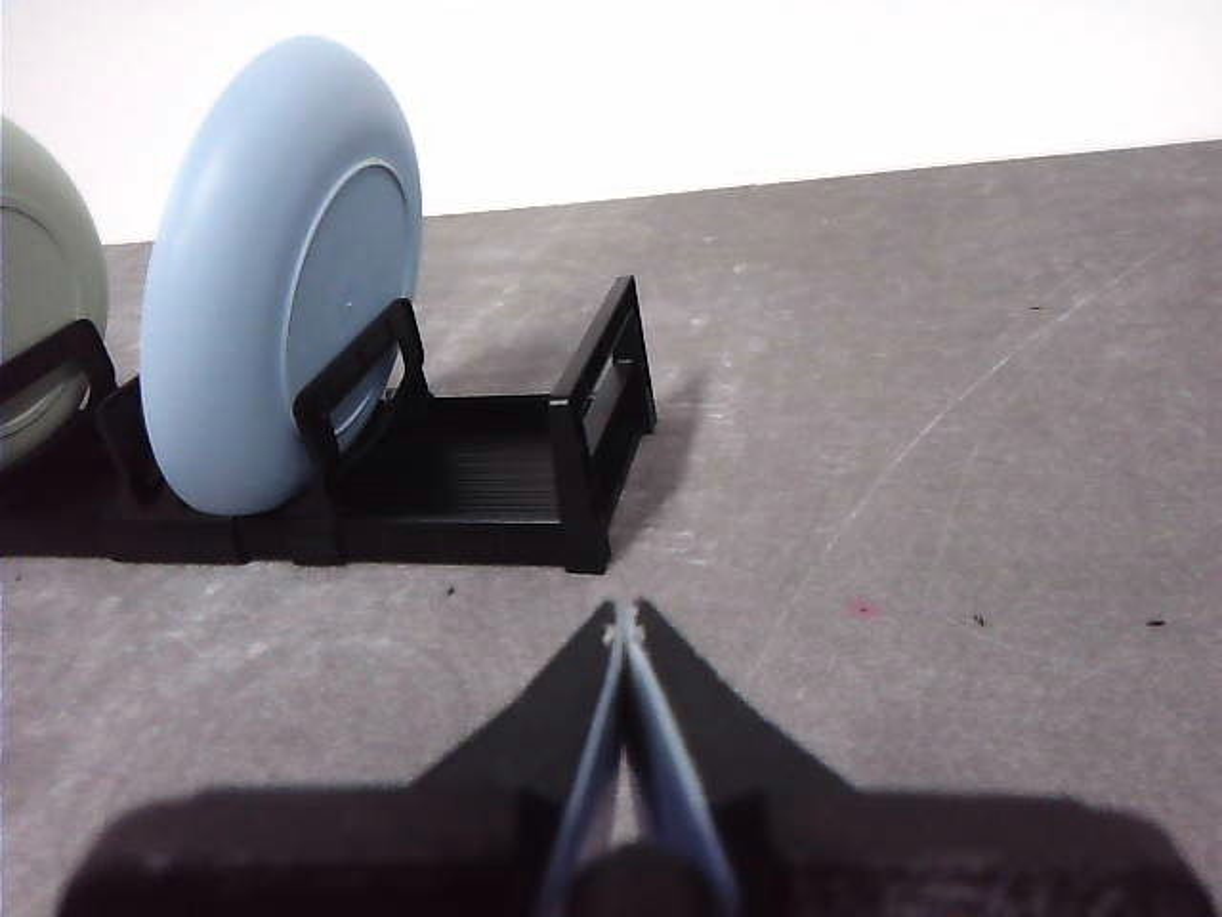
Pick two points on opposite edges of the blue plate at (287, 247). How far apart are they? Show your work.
True span ≈ 17.2 cm
Edges: (161, 466), (379, 81)
Apparent span = √((379 - 161)² + (466 - 81)²) = 442 px
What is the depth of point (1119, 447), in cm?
35.7
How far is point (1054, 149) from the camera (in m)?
0.704
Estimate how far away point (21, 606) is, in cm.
38.3
